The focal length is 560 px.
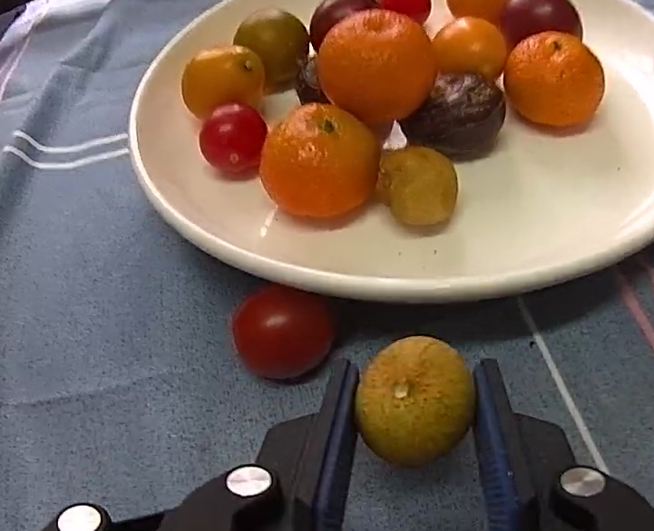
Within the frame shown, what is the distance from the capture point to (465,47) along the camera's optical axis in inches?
8.71

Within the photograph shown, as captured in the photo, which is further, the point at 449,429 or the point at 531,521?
the point at 449,429

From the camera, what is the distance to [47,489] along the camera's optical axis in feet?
0.51

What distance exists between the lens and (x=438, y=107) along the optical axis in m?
0.20

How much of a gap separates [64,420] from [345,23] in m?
0.17

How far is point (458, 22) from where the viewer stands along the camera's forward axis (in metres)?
0.23

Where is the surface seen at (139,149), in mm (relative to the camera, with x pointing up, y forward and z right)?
(44, 204, -73)

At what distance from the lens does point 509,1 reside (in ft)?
0.77

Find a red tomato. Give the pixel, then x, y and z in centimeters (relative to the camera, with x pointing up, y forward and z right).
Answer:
[283, 329], at (-1.9, 16.2, -1.3)

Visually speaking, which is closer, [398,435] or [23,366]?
[398,435]

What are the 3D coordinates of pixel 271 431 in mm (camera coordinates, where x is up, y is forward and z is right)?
(-31, 103, -11)

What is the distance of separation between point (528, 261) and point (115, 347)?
146 millimetres

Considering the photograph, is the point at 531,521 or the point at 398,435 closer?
the point at 531,521

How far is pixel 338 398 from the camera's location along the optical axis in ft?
0.35

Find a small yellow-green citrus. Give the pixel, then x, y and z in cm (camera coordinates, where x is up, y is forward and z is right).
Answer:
(413, 400), at (-2.6, 10.5, 1.6)

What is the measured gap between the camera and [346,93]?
7.66 inches

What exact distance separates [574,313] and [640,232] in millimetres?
41

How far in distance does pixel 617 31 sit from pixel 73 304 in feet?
0.94

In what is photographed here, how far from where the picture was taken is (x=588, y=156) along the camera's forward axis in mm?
208

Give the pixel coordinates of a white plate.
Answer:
(602, 224)
